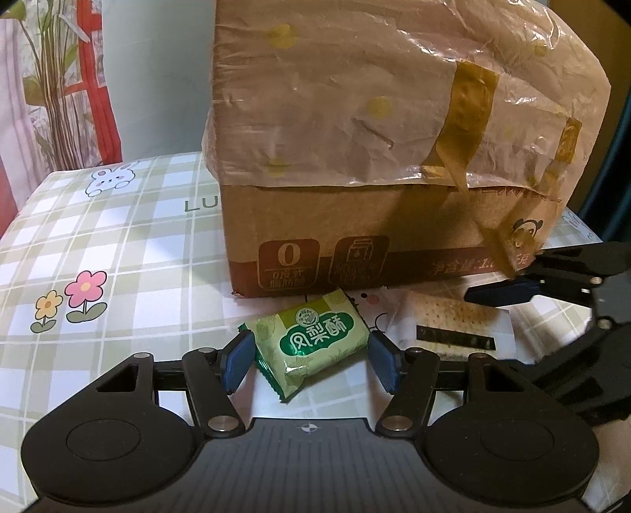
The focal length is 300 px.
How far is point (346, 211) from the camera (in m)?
0.155
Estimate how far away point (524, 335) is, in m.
0.191
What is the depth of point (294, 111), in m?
0.109
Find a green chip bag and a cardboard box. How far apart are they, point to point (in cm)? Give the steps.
Green chip bag: at (299, 341), depth ~ 15.9 cm
Cardboard box: at (290, 239), depth ~ 16.1 cm
Offset across the image ~ 5.6 cm
Depth offset = 16.1 - 15.9 = 0.2 cm
Total distance = sqrt(offset across the image**2 + depth offset**2) = sqrt(5.6**2 + 0.2**2) = 5.6 cm
